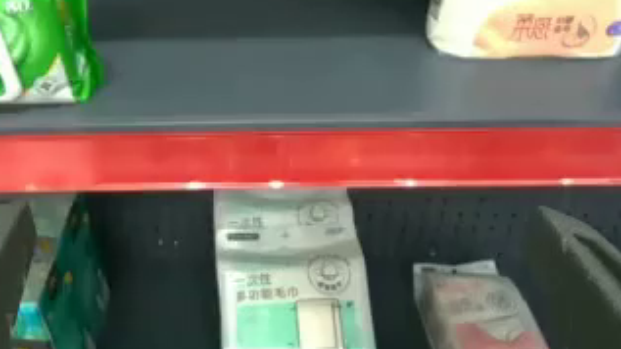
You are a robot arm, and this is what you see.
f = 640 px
[INFO] pixel (116, 22) minus pixel (136, 144) depth: 14.3 centimetres
[INFO] proximity winner pixel (77, 199) vs pixel (384, 199): Pixel (77, 199)
[INFO] pixel (122, 132) depth estimate: 44.8 centimetres
[INFO] pixel (576, 104) distance from lens: 47.3 centimetres
[INFO] pixel (179, 81) distance from viewpoint: 50.2 centimetres
